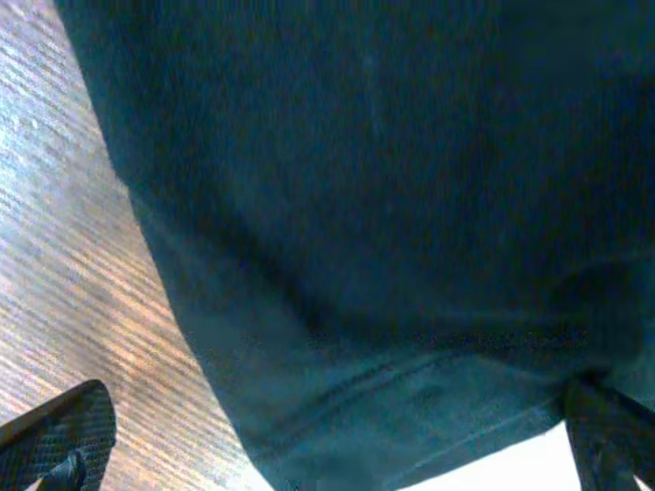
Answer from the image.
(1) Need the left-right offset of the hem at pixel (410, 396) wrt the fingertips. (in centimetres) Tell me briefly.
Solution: Just about 2 cm right.
